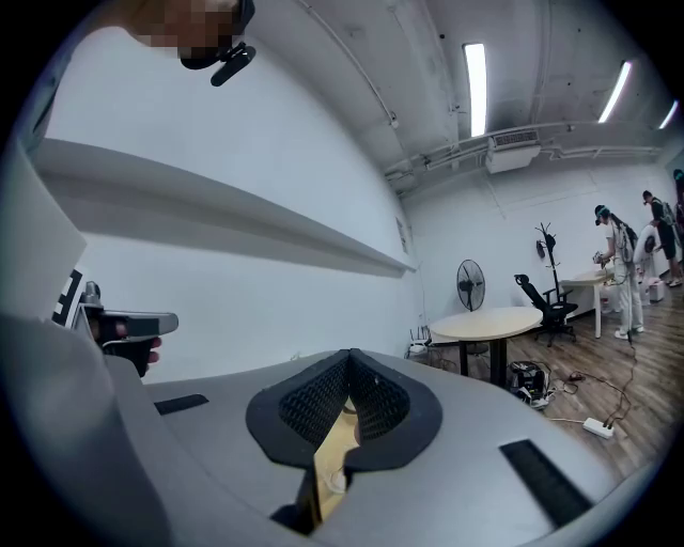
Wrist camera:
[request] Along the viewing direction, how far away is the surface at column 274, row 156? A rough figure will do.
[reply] 2 ft
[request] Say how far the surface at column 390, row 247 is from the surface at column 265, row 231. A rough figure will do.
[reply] 4 ft
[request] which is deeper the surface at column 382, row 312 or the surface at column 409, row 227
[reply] the surface at column 409, row 227
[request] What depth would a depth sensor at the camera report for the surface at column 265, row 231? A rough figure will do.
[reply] 2 ft
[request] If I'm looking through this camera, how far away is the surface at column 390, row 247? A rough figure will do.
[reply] 5 ft
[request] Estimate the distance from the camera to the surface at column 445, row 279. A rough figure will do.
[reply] 8 ft
